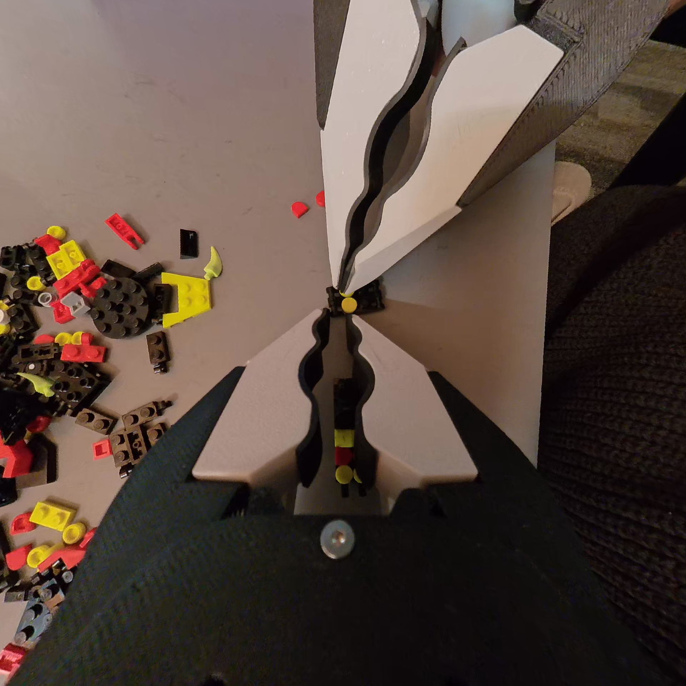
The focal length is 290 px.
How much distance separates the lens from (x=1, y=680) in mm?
118

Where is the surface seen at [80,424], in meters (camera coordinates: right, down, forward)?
(-0.126, 0.039, 0.138)

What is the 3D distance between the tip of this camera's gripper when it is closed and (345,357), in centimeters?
2.2

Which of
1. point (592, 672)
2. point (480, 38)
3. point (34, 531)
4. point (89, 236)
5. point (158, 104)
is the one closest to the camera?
point (592, 672)

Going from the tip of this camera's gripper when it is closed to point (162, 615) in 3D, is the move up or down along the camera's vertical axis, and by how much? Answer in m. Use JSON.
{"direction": "down", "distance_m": 0.054}

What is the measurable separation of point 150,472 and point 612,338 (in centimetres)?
18.3

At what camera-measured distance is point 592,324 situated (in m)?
0.14

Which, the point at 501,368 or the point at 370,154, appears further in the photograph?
the point at 501,368

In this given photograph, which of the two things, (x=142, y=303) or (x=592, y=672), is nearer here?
(x=592, y=672)

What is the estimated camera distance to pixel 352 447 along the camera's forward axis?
13.4 cm

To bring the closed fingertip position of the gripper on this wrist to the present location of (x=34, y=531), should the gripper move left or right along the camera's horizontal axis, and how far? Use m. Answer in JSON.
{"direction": "left", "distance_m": 0.140}

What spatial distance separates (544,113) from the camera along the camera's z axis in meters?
0.08

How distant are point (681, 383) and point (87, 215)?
0.947 ft

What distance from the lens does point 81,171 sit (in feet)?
0.56

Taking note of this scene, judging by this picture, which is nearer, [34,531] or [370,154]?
[370,154]

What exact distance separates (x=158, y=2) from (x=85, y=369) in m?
0.26

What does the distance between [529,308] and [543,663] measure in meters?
0.16

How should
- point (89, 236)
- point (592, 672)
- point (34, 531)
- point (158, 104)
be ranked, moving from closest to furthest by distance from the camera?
point (592, 672) < point (34, 531) < point (89, 236) < point (158, 104)

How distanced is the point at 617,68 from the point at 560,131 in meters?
0.01

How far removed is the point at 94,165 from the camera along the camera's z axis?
171 mm

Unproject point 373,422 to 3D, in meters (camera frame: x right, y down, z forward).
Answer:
(0.008, 0.021, 0.077)

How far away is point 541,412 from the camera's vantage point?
0.492 ft

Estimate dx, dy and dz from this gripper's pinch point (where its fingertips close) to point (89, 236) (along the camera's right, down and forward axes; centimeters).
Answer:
(-14.3, -4.6, 0.9)

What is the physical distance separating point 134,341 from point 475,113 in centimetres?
17.5

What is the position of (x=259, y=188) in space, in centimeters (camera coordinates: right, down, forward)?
(-5.0, -9.2, 17.2)

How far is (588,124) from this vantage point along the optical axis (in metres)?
1.09

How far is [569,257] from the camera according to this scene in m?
0.17
